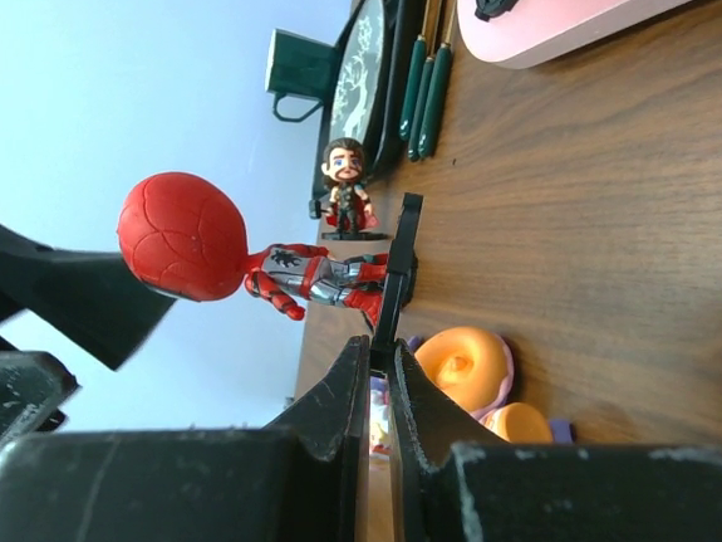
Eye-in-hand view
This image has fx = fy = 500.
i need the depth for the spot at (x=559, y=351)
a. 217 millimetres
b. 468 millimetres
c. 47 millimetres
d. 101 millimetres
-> a. 217 millimetres
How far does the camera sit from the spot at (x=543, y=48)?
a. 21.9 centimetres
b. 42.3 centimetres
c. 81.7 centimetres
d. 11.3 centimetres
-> a. 21.9 centimetres
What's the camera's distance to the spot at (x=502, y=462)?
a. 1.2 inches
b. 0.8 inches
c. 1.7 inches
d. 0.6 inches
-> a. 1.2 inches
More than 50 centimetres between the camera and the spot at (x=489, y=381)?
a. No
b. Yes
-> a. No
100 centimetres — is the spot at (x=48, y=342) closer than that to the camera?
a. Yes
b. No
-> a. Yes
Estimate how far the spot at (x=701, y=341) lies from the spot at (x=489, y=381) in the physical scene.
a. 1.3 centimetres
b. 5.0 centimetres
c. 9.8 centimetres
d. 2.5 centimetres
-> c. 9.8 centimetres
